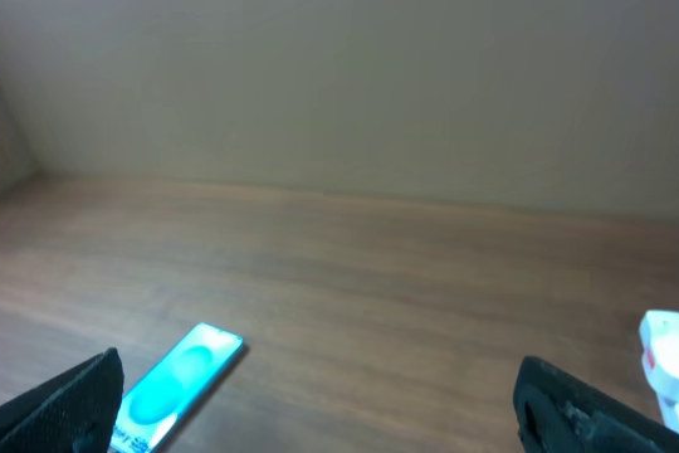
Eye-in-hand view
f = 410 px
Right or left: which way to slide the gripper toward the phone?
Left.
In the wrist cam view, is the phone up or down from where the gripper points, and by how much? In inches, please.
Down by 9.1 inches.
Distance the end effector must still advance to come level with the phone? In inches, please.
7.9 inches.
